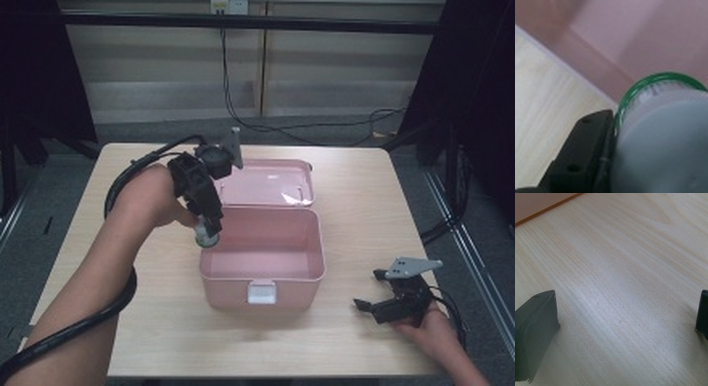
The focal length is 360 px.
> Between the spot at (524, 49) and the can near (683, 165), what's closest to the camera?
The can near (683, 165).
> For this image, is the camera closer to the spot at (632, 2) or not, when compared with the spot at (532, 19)? Write 1 for yes and 0 for no.
0
> From the camera, how far is the spot at (665, 25)?
298 mm.
